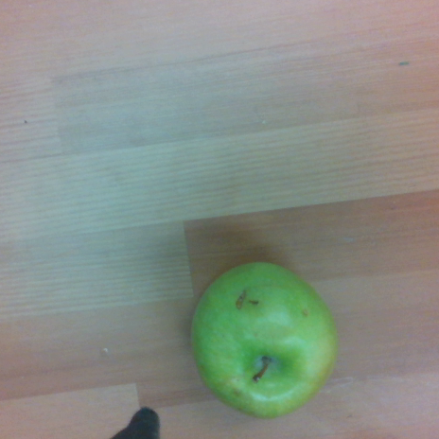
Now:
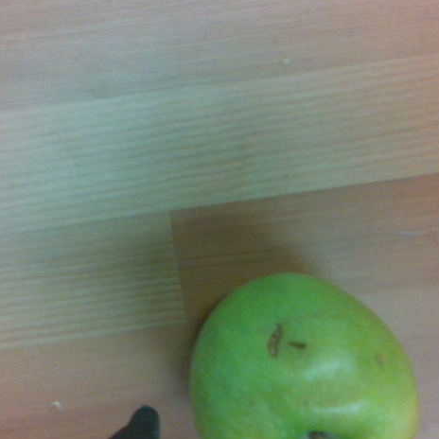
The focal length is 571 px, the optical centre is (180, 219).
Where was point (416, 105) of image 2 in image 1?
[354, 151]
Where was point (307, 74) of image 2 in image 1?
[278, 130]
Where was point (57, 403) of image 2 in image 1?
[105, 349]
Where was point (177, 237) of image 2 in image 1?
[188, 239]
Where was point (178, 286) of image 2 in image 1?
[189, 272]
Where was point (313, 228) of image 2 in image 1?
[282, 235]
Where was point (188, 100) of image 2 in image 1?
[197, 147]
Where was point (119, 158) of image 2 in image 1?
[150, 185]
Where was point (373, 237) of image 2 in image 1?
[324, 242]
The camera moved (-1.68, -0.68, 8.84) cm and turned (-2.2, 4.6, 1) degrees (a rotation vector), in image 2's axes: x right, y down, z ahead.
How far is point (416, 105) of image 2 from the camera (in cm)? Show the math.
In image 1: (354, 151)
Lens distortion: small
With the camera's turn undone = (354, 151) rotated by (2.2, -4.6, -1) degrees = (304, 128)
Shift in x = 304 - 416 = -112 px
Pixels from centre = 304 - 180 = 124 px
Depth = (focal length × move right - pixels from centre × move ahead) / shift = (571 × (-1.68) - 124 × 8.84) / (-112) = (-959.28 - 1096.16) / (-112) = -2055.44 / (-112) = 18.4 cm
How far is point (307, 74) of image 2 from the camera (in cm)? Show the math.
In image 1: (278, 130)
Lens distortion: small
With the camera's turn undone = (278, 130) rotated by (2.2, -4.6, -1) degrees = (230, 107)
Shift in x = 230 - 307 = -77 px
Pixels from centre = 230 - 180 = 50 px
Depth = (focal length × move right - pixels from centre × move ahead) / shift = (571 × (-1.68) - 50 × 8.84) / (-77) = (-959.28 - 442) / (-77) = -1401.28 / (-77) = 18.2 cm
